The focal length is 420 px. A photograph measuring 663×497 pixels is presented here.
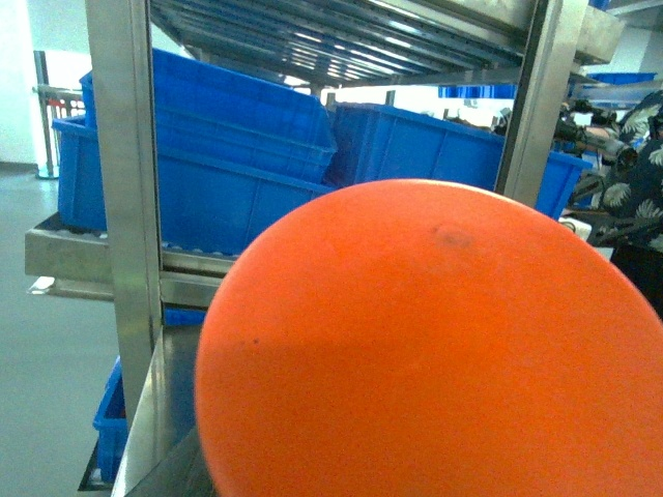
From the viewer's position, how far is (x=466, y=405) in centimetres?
6.4

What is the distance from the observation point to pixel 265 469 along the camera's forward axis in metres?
0.058

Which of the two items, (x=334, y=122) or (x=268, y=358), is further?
(x=334, y=122)

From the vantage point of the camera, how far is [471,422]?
0.062m

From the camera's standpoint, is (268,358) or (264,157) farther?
(264,157)

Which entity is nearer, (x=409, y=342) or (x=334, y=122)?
(x=409, y=342)

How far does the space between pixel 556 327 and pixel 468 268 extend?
1.7cm

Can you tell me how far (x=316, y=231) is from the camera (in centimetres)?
8.0

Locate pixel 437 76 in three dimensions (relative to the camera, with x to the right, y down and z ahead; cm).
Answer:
(24.1, -43.6, 99.7)

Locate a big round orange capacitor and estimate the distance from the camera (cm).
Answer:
(434, 352), 6.7 cm

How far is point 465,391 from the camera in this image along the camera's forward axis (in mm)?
64

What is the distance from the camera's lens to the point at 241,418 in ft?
0.205

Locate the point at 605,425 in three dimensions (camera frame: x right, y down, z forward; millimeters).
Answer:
(40, 25, 62)

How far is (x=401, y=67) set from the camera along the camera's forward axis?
1.078 m

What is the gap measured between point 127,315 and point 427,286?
67.3 cm

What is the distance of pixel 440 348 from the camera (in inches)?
2.66
